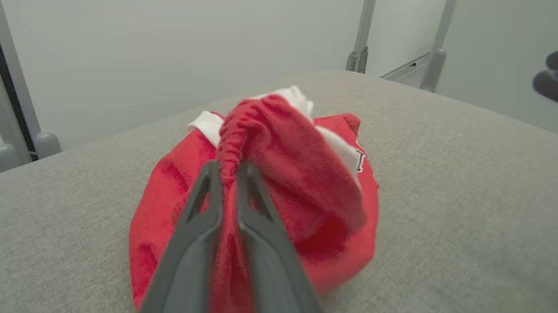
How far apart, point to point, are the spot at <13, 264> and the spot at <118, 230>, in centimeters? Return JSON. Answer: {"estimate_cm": 6.7}
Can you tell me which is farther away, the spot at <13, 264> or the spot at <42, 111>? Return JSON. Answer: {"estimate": "spot at <42, 111>"}
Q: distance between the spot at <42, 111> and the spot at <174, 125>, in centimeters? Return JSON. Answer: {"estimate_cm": 35.2}
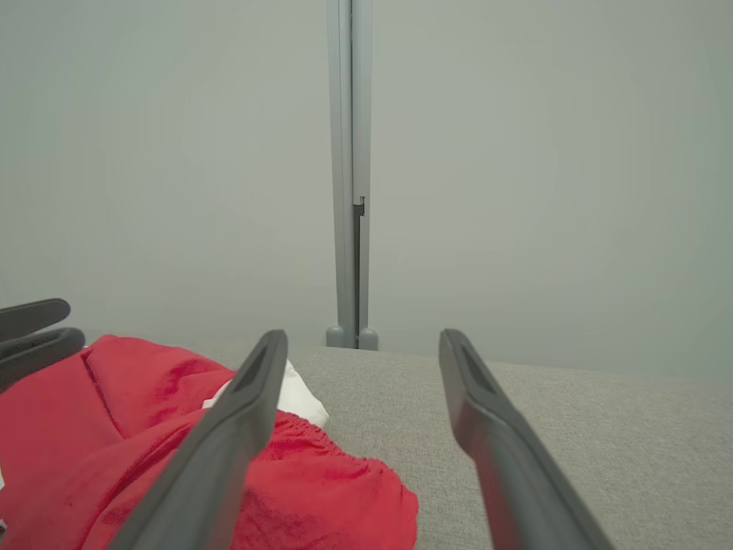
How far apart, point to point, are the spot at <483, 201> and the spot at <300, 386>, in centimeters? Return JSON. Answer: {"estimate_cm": 50.2}
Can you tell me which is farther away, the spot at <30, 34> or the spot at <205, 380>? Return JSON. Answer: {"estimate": "spot at <30, 34>"}
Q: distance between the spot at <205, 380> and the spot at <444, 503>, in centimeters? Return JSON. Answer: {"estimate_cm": 18.5}
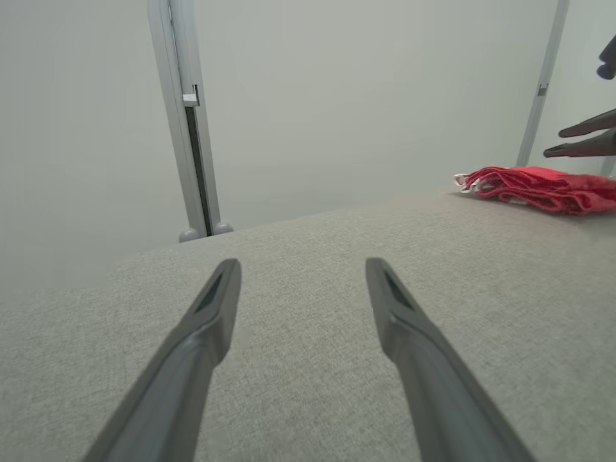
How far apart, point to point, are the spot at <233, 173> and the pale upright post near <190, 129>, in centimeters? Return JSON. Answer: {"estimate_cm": 11.2}
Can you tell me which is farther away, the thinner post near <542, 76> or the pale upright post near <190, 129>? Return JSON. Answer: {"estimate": "thinner post"}
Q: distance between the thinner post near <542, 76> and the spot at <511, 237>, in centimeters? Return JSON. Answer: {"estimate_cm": 98.0}
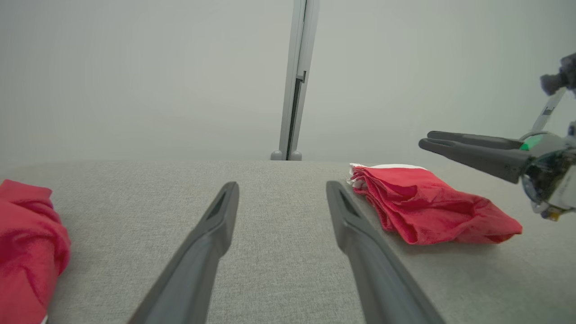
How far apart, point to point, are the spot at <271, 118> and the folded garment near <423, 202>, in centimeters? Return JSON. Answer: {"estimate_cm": 54.5}
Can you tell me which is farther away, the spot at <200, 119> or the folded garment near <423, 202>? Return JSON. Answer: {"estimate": "spot at <200, 119>"}
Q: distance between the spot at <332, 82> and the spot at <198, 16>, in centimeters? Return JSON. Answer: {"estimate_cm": 40.4}
